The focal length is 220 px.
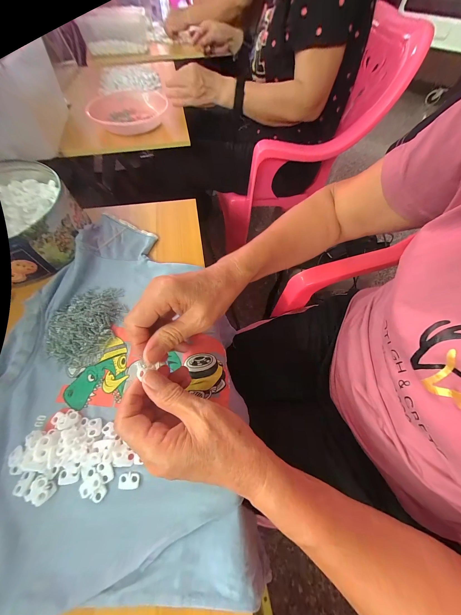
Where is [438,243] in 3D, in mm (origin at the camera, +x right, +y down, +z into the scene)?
(180, -55, 187)

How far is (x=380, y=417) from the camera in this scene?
0.268 m

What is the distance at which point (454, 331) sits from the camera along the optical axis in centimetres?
18.2

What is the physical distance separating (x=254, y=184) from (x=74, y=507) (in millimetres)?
755

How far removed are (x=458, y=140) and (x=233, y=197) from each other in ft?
2.183

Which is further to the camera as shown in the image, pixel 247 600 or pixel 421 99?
pixel 421 99

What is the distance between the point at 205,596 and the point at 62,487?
15.1cm

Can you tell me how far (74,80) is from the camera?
828 mm

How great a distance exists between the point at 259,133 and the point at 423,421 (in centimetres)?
80.0

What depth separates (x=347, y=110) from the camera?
648mm

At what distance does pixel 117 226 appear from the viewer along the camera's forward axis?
369 mm

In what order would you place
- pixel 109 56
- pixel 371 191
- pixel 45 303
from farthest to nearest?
pixel 109 56 → pixel 45 303 → pixel 371 191

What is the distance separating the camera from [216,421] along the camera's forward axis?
0.565ft

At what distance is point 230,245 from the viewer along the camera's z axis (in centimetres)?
101.4

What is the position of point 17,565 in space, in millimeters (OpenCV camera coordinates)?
(-173, 209, 176)

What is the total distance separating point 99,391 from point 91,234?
0.254 meters

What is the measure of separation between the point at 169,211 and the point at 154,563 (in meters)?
0.463

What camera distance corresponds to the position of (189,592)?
170 mm

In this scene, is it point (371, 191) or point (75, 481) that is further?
point (371, 191)

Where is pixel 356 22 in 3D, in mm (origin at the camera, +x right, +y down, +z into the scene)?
(266, -601, 458)

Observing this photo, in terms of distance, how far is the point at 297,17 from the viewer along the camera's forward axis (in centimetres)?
45.8

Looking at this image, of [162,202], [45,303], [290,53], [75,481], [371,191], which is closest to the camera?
[75,481]

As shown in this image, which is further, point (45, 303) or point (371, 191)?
point (45, 303)
